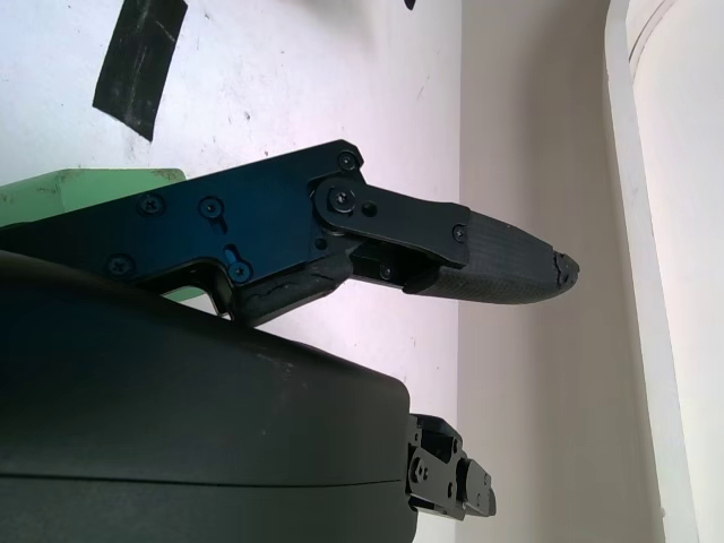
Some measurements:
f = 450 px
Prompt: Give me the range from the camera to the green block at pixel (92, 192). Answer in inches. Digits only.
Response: 5.2

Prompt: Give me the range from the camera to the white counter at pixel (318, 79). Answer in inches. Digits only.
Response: 14.2

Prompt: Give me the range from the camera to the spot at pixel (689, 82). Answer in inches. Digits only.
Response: 32.6

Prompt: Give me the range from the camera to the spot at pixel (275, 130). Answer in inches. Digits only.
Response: 11.9

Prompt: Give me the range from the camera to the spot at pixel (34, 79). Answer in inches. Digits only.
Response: 6.5

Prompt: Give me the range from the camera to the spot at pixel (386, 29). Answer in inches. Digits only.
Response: 20.2

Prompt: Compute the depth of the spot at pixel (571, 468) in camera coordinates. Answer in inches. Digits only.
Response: 24.7

